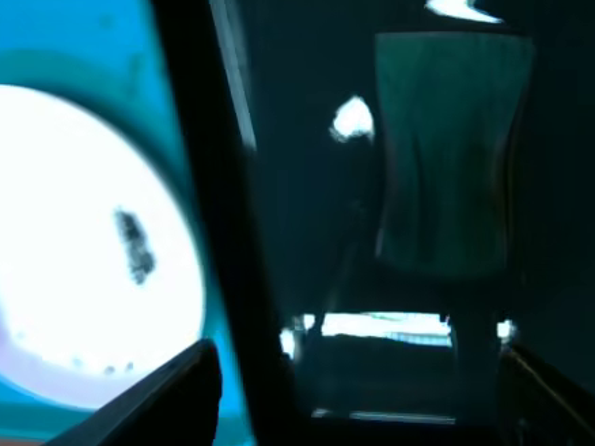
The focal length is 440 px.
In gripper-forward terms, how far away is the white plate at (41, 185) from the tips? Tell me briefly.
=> Something like 5.8 inches.
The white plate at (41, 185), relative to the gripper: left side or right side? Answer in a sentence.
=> I'm going with left.
